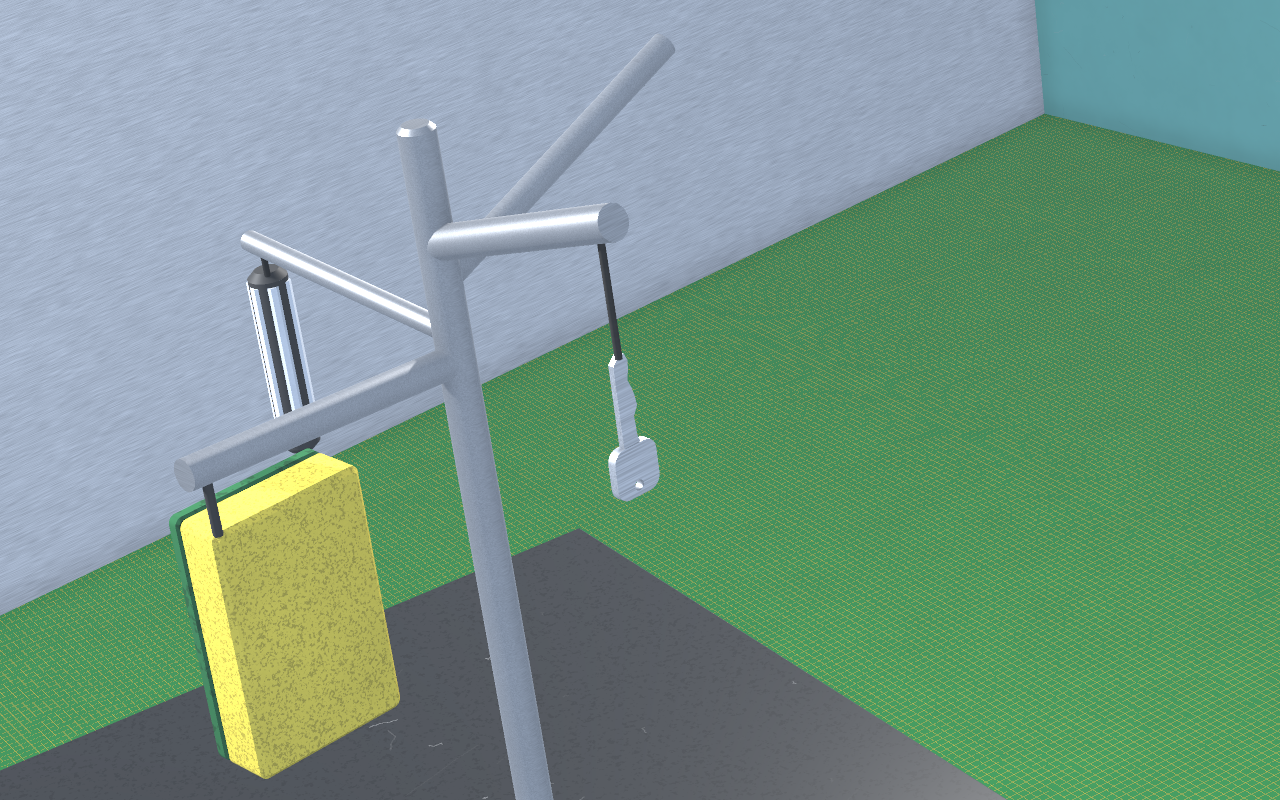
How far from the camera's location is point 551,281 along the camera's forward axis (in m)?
4.08

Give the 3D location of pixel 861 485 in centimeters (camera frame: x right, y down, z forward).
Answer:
(25.2, 9.7, 365.6)

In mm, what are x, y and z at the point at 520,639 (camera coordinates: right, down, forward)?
(-45, 90, 1205)

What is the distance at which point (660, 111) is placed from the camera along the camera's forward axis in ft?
13.54

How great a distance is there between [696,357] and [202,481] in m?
2.95

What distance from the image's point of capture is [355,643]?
1157mm

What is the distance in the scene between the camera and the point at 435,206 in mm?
1127

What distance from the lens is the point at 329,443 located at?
390.6cm

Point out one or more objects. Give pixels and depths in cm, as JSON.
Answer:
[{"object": "screwdriver", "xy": [280, 343], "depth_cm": 124.4}, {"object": "sponge", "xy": [286, 612], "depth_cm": 113.1}]

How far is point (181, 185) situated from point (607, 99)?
8.369 ft

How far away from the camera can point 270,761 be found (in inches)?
44.96

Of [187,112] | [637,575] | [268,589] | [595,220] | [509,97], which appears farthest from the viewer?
[509,97]

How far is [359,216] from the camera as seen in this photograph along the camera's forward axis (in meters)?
3.85

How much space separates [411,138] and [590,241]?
0.09 metres

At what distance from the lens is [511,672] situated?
120.8 centimetres

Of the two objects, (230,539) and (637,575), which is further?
(637,575)

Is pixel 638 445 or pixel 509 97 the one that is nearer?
pixel 638 445

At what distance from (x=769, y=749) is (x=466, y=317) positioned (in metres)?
0.45
